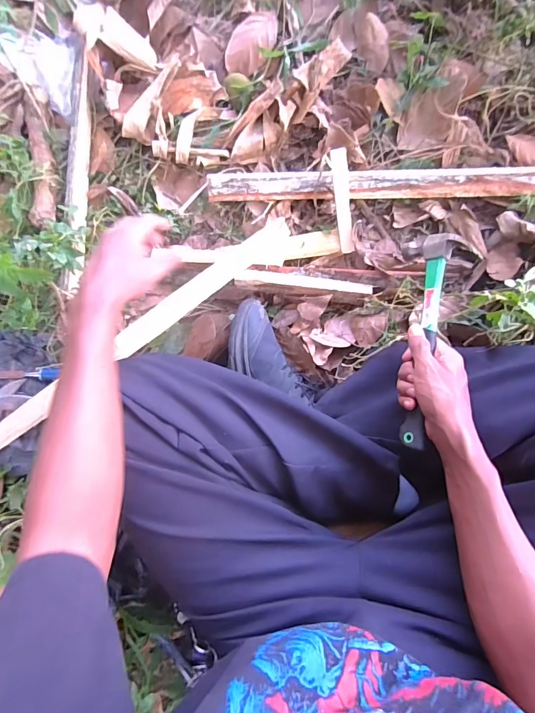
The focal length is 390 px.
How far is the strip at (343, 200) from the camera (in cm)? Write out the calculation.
Edge pixels: (337, 148), (349, 253)
Real size ≈ 16.5 cm
Size in the image = √((349 - 337)² + (253 - 148)²) = 106 px
Distance = focal length · real size / size in the image = 390 · 16.5 / 106 = 60.7 cm
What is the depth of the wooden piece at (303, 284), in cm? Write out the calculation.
Edge pixels: (235, 277), (372, 294)
Real size ≈ 21.2 cm
Size in the image = √((372 - 235)² + (294 - 277)²) = 138 px
Distance = focal length · real size / size in the image = 390 · 21.2 / 138 = 59.9 cm
